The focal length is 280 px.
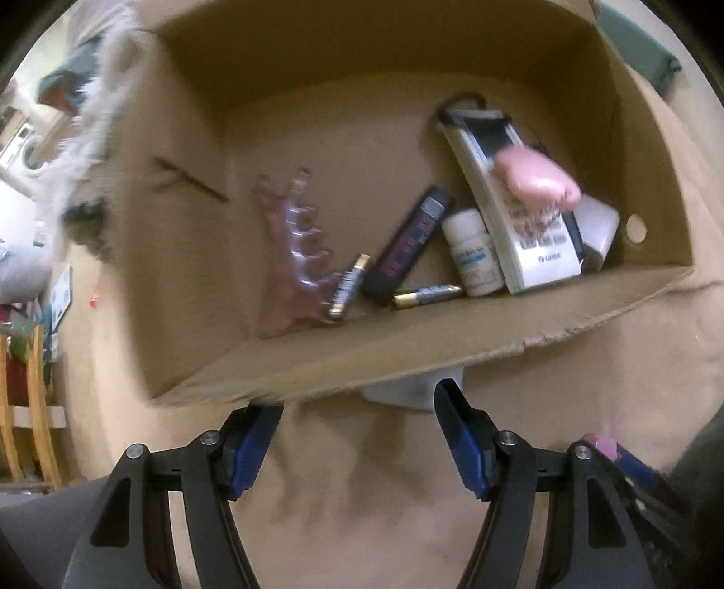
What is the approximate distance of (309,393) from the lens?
6.9 cm

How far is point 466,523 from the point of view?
0.124 metres

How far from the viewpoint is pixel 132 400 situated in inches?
6.21

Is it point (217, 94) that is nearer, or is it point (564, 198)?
point (564, 198)

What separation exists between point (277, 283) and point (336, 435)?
3.70 inches

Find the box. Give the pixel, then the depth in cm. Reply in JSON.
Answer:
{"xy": [407, 344], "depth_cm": 9.3}

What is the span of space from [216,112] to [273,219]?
0.322 feet

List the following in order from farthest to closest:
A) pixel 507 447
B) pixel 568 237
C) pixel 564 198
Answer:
1. pixel 568 237
2. pixel 564 198
3. pixel 507 447

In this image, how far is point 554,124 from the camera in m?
0.153

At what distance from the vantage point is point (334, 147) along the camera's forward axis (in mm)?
159

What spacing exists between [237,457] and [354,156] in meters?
0.170

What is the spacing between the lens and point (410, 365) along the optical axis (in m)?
0.073

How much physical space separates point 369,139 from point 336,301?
0.354 feet

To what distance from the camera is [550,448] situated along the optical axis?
131mm

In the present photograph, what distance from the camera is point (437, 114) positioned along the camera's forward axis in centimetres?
15.6

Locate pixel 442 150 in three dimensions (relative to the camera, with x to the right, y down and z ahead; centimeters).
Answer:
(5.5, -10.4, 15.8)

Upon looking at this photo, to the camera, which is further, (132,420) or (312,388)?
(132,420)

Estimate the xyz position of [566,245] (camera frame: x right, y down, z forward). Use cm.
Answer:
(11.2, -3.4, 11.8)
